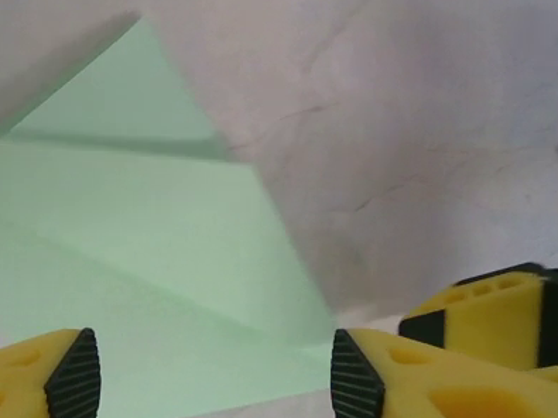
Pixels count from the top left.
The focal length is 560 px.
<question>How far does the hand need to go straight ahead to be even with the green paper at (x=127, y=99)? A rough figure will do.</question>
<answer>about 10 cm</answer>
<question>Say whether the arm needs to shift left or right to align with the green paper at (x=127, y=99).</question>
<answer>left</answer>
